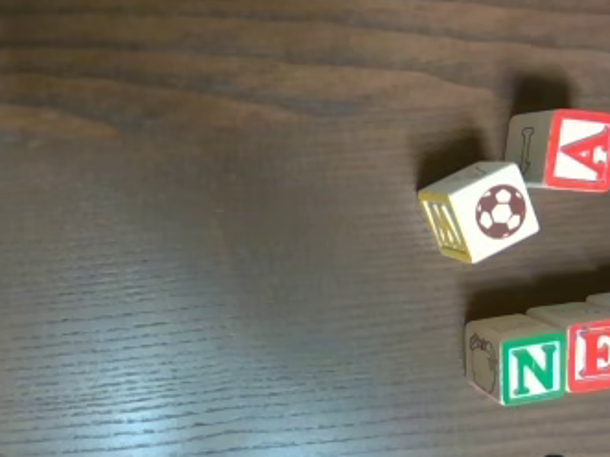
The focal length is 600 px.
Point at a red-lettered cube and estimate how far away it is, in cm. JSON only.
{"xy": [561, 140], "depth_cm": 23.0}
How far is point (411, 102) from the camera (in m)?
0.251
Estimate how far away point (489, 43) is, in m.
0.250
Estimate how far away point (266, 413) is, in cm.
26.6
